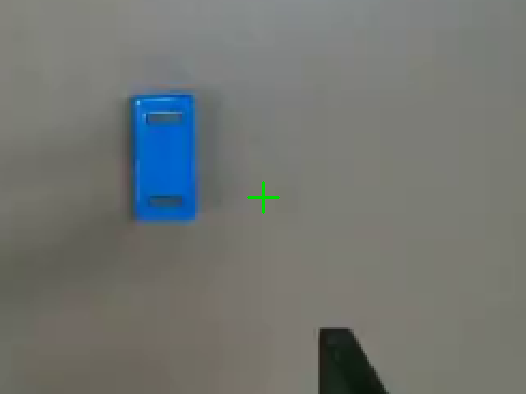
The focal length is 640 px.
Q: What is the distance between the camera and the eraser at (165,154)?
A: 541 mm.
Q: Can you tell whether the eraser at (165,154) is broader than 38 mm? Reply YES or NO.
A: YES.
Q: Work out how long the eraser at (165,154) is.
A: 108 mm.
